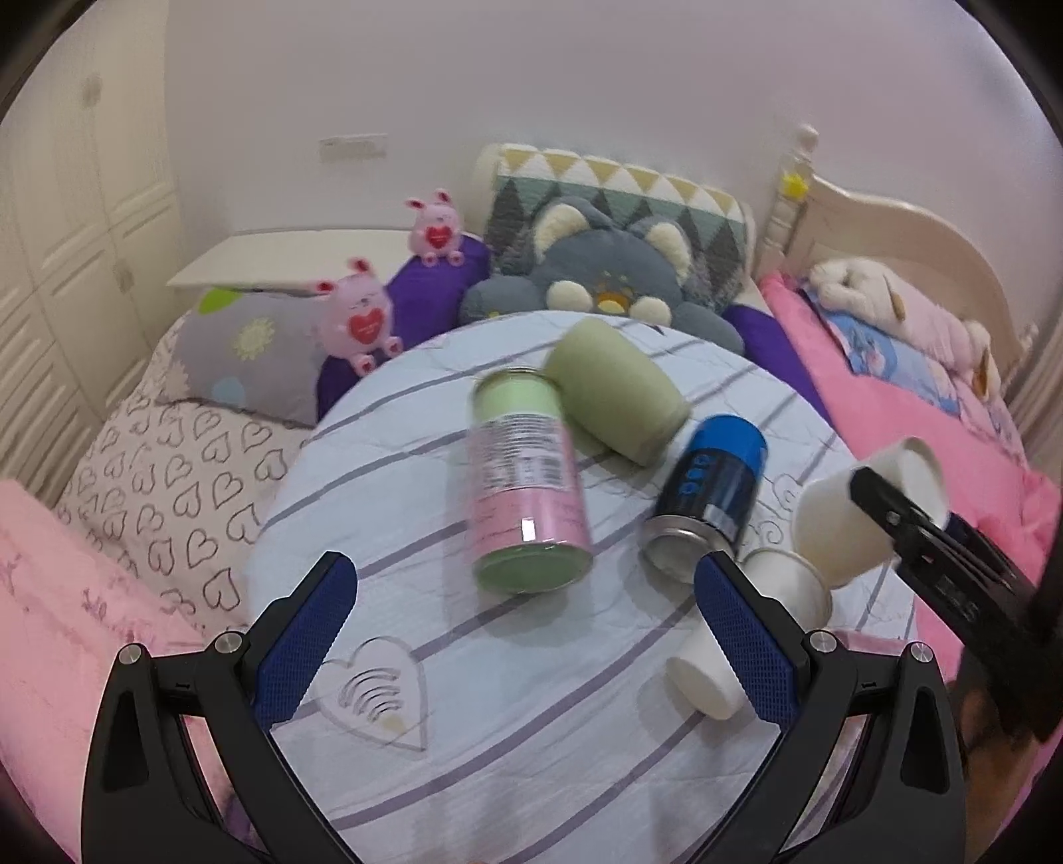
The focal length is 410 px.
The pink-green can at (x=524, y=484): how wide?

2.3 inches

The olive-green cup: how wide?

2.8 inches

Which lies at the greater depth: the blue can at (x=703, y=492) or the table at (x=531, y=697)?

The blue can

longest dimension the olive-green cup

4.1 inches

